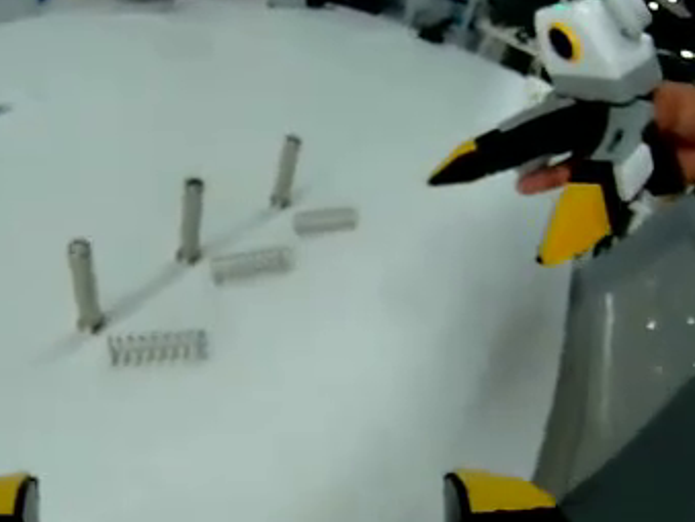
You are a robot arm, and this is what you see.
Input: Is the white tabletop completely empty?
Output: No, several small objects are placed on it.
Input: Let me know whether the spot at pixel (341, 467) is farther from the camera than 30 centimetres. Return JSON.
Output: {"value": false}
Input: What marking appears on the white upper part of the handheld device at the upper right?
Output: A black oval with a yellow-orange rim
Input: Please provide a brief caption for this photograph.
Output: Metal pins and springs on a white table
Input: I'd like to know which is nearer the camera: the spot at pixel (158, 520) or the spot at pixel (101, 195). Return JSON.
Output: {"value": "spot at pixel (158, 520)"}
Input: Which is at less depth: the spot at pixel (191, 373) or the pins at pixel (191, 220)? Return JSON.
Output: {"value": "spot at pixel (191, 373)"}
